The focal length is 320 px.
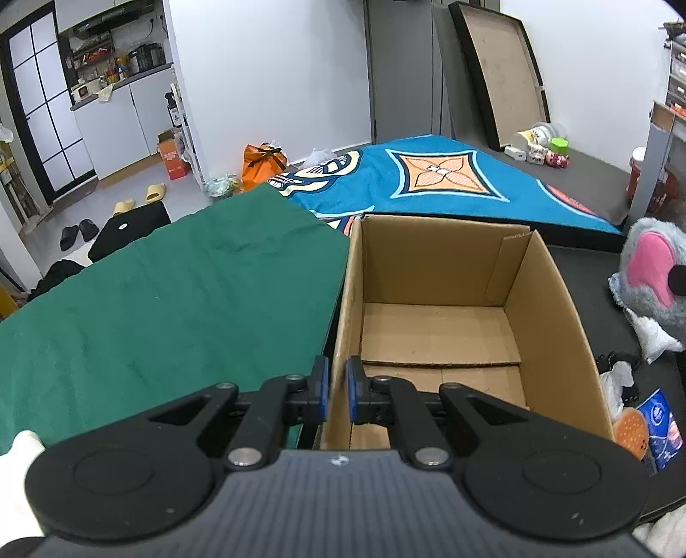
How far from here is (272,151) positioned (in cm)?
122.1

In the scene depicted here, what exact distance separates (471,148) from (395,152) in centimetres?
16.5

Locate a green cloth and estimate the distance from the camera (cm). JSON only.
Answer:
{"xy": [150, 300], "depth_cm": 35.6}

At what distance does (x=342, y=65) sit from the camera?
4.234 feet

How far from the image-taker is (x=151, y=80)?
1.658 m

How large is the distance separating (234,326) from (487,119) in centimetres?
73.0

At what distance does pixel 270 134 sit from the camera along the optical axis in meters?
1.361

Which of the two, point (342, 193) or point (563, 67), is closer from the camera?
point (342, 193)

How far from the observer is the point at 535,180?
0.463m

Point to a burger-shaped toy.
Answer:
(630, 432)

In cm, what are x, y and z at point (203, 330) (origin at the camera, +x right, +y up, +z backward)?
(-14.4, -4.7, -31.7)

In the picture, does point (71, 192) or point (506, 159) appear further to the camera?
point (71, 192)

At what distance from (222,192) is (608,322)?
131.7cm

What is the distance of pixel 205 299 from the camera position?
0.349m

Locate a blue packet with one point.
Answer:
(662,422)

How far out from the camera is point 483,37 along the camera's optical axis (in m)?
0.582

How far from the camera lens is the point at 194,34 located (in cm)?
88.9

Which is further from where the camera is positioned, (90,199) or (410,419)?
(90,199)

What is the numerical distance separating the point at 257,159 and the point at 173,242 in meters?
0.919

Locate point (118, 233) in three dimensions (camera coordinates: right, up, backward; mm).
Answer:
(-778, 185, -924)
